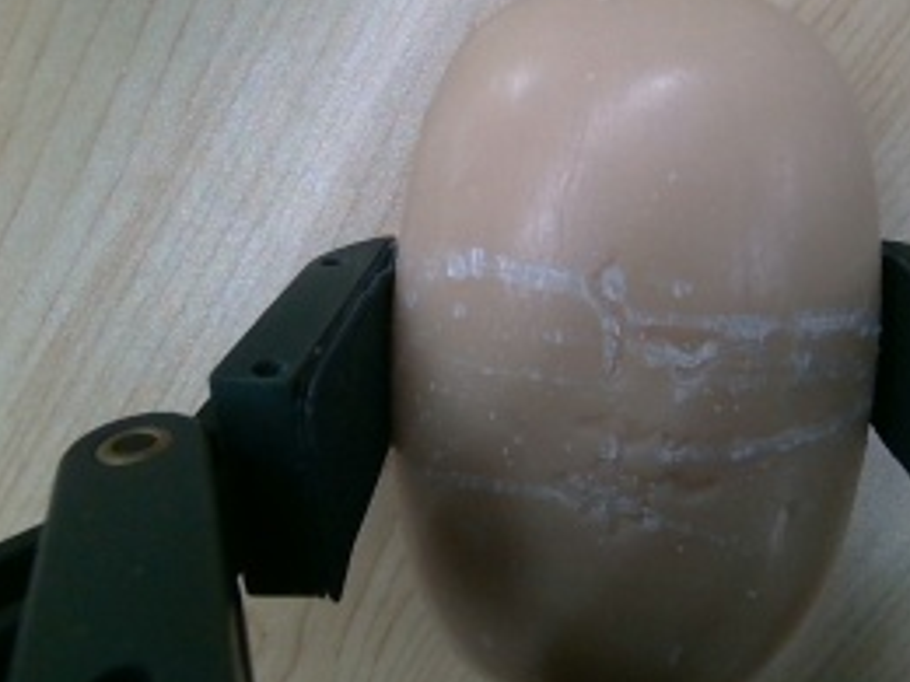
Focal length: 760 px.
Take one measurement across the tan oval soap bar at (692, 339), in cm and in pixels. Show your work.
Actual span ≈ 4.9 cm
Opposite edges: (397, 339), (873, 339)
Apparent span = 873 - 397 = 476 px
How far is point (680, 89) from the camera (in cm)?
7.1
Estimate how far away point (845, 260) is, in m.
0.07
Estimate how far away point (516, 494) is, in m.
0.07
